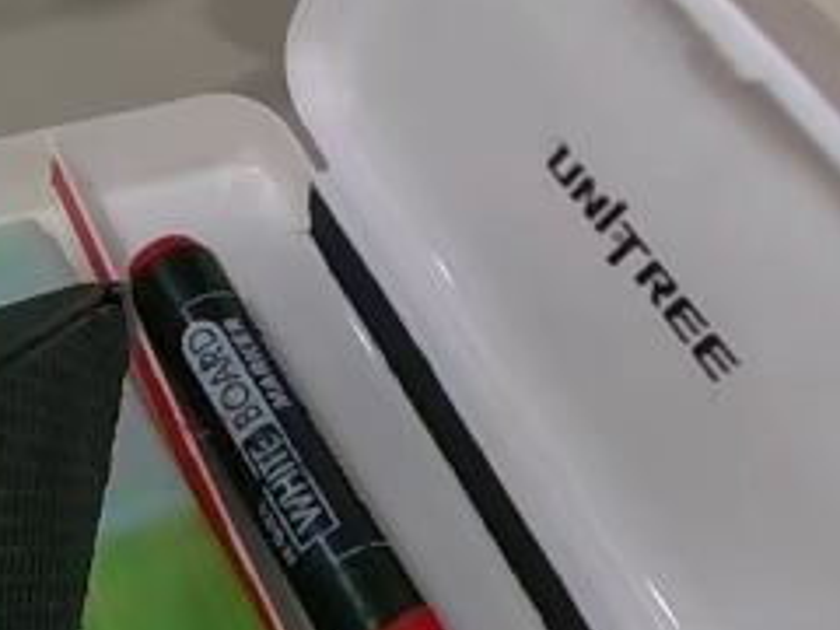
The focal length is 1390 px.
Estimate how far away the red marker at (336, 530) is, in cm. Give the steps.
Actual size: about 1.7 cm
Opposite edges: (280, 565), (370, 511)
Size in the image = sqrt((370 - 280)^2 + (565 - 511)^2) = 105 px
Depth = focal length * actual size / size in the image = 1390 * 1.7 / 105 = 22.5 cm
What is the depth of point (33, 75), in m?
0.309
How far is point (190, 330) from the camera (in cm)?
24.5
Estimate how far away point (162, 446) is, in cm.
22.9
